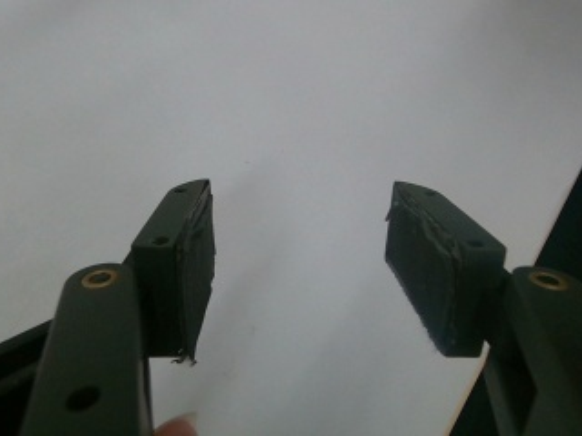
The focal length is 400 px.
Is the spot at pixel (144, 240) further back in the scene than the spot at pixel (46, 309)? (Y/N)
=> N.
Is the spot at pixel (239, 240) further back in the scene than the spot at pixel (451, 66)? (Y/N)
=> N.
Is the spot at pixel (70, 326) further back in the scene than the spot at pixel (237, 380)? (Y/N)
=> N.
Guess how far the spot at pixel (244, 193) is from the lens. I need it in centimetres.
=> 17.8 cm.
